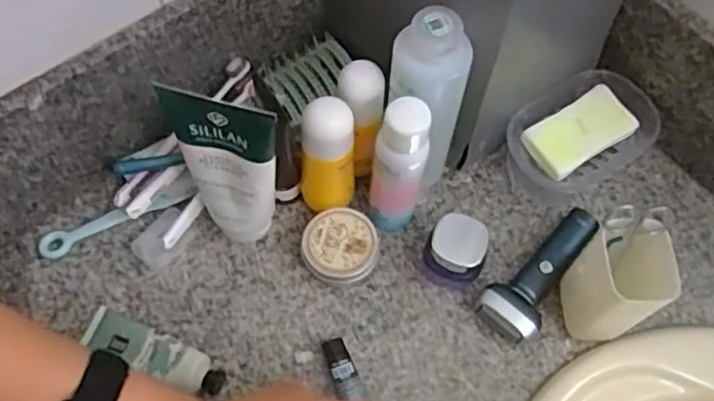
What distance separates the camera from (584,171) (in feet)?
2.154

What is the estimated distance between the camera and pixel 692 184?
67.6 cm

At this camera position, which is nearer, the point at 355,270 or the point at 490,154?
the point at 355,270

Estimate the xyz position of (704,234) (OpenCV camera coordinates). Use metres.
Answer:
(0.339, 0.033, 0.654)

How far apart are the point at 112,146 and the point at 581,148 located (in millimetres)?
442

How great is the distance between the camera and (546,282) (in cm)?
60.8

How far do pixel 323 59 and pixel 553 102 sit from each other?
0.240 meters

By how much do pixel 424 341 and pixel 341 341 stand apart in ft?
0.255

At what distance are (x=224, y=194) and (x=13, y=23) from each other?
0.197m

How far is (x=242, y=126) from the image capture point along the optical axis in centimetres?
48.8

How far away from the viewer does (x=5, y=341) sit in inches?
14.44

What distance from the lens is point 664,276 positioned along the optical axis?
0.504 metres

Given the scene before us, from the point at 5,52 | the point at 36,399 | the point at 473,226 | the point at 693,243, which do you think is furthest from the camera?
the point at 693,243

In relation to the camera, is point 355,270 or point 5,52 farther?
point 355,270

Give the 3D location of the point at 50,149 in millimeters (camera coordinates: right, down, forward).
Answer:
(-261, -43, 575)

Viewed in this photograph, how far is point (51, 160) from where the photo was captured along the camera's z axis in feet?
1.921

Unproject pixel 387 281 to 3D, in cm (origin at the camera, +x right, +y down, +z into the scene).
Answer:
(2.8, 7.5, 62.3)

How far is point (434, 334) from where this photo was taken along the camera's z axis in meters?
0.605

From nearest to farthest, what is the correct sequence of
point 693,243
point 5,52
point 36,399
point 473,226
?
point 36,399 → point 5,52 → point 473,226 → point 693,243

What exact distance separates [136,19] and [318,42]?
0.216 meters

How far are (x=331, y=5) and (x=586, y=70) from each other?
0.269 meters

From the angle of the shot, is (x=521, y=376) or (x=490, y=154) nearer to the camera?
(x=521, y=376)

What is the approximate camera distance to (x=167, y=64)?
607 mm
